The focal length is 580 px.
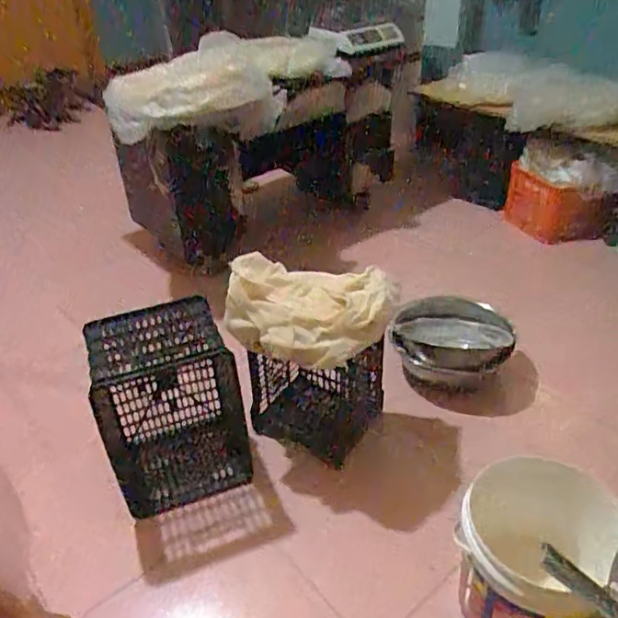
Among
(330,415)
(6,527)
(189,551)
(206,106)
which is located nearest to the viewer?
(6,527)

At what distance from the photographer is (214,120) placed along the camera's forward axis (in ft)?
4.759

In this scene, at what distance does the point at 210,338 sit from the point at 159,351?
5.84 inches

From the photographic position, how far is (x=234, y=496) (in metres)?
1.643

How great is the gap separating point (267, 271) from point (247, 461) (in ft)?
1.925

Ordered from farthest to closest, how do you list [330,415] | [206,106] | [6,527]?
[330,415] > [206,106] > [6,527]

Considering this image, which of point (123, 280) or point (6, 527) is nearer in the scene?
point (6, 527)

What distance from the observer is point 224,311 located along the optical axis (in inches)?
59.24

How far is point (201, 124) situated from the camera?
1486mm

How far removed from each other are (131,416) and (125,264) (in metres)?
0.458

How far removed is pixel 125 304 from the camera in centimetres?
154.5

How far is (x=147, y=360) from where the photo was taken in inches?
62.85

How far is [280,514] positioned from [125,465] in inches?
18.33

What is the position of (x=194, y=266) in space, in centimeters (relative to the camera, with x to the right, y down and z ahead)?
(-29.8, -11.1, 150.3)

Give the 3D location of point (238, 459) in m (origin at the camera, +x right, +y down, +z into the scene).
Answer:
(-0.210, 0.450, 1.726)

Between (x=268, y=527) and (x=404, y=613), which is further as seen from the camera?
(x=268, y=527)

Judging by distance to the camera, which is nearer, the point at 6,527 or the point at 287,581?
the point at 6,527

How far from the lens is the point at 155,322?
61.13 inches

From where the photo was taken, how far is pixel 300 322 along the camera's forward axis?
4.802 ft

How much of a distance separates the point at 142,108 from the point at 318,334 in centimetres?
78.5

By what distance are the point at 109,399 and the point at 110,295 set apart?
312 mm

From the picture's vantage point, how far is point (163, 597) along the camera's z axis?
1.482m

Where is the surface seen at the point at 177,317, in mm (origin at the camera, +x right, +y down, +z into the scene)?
(-351, 23, 1544)
